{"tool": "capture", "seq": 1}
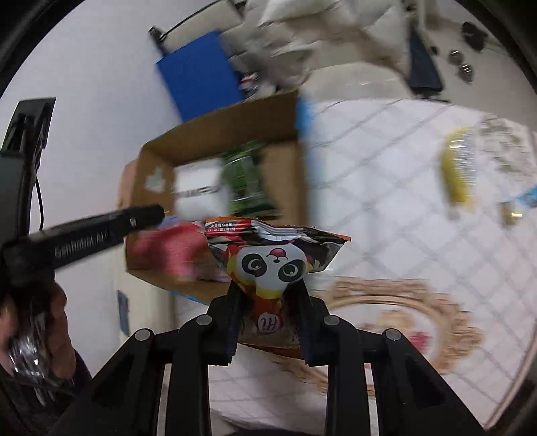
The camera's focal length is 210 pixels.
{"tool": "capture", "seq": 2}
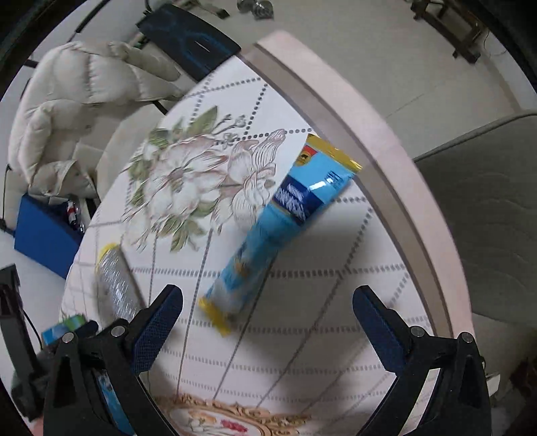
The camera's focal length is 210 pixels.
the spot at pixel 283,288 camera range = 6.7 inches
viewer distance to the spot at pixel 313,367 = 6.9 inches
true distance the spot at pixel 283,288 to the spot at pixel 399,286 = 4.1 inches
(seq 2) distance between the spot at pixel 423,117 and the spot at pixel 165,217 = 43.8 inches
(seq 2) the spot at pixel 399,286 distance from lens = 5.9 inches
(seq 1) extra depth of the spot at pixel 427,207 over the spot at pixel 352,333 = 7.1 inches
